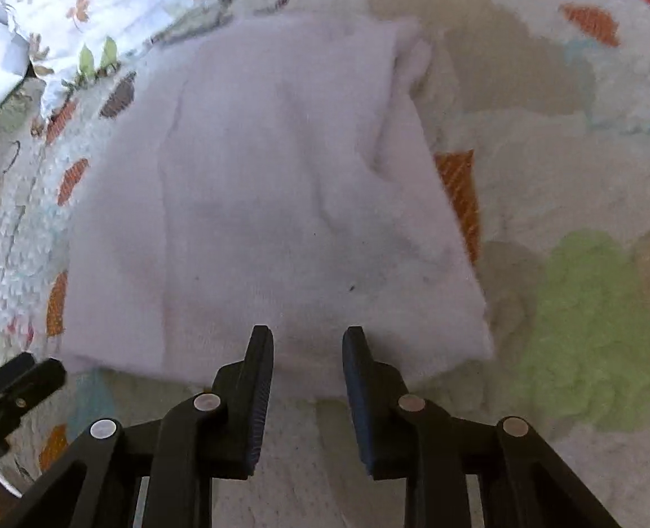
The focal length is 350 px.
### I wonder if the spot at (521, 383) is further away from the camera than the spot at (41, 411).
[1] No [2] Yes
1

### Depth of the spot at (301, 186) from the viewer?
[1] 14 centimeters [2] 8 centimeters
1

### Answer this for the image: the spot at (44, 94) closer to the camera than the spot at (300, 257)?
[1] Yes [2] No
2

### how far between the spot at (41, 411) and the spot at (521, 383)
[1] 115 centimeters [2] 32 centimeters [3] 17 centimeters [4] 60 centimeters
2

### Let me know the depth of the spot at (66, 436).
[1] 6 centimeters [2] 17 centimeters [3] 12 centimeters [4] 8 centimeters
2

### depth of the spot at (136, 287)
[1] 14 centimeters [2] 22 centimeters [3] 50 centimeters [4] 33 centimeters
1

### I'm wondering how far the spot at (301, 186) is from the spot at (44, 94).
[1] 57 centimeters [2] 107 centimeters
1

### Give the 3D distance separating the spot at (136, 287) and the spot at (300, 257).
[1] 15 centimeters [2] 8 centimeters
2

